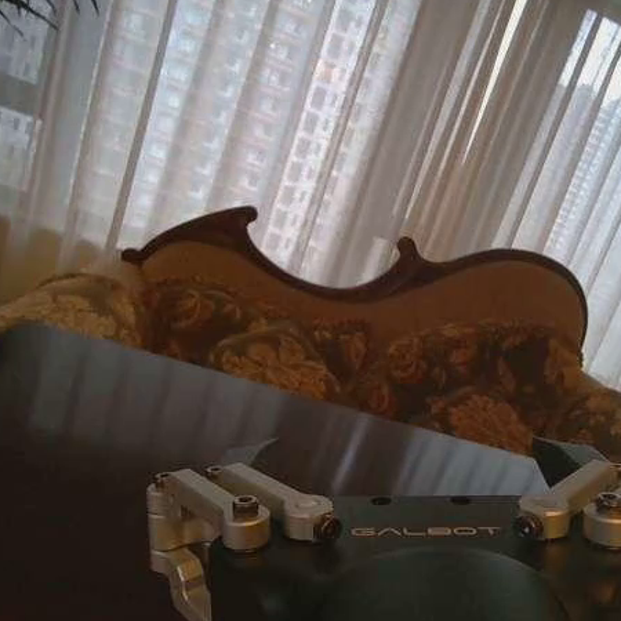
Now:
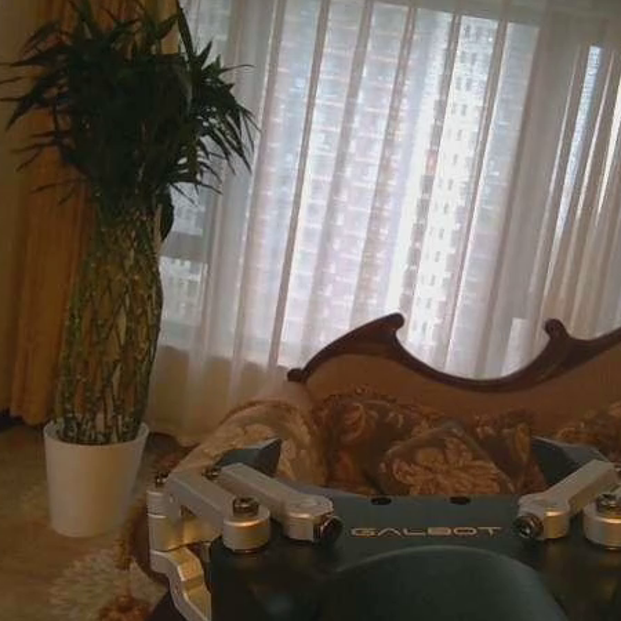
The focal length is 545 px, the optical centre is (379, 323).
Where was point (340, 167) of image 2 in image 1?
[211, 38]
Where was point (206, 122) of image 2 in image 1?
out of view
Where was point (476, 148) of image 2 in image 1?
[359, 56]
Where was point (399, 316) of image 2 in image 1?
[252, 210]
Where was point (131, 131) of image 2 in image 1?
out of view
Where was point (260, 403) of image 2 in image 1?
[81, 276]
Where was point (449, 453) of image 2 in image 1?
[282, 351]
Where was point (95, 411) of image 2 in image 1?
out of view
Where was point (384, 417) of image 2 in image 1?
[221, 308]
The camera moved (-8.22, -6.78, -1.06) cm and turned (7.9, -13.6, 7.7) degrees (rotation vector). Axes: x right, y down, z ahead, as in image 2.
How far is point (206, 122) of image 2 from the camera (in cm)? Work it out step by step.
Match in image 1: out of view, so can't triangulate
Depth ~ 194.4 cm
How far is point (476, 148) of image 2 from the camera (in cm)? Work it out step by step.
Match in image 1: (359, 56)
Lens distortion: small
Corrected for the turn = (359, 56) rotated by (-7.9, 13.6, -7.7) degrees = (458, 138)
Shift in x = 458 - 476 = -18 px
Pixels from centre = 458 - 379 = 79 px
Depth = (focal length * move right - pixels from centre * move ahead) / shift = (545 * (-8.22) - 79 * (-1.06)) / (-18) = (-4479.9 - (-83.74)) / (-18) = -4396.16 / (-18) = 244.2 cm
